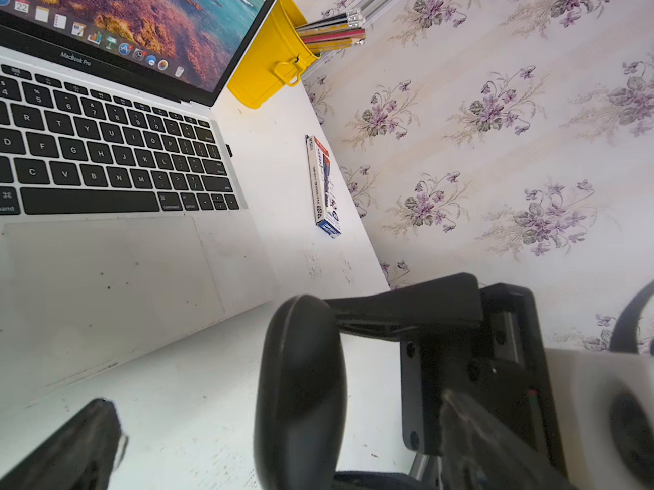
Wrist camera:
[INFO] the wireless mouse receiver at pixel (228,150) side relative to gripper (left/right): left
[INFO] the wireless mouse receiver at pixel (228,150) forward distance from tips along the gripper's pointing direction (centimeters): 32
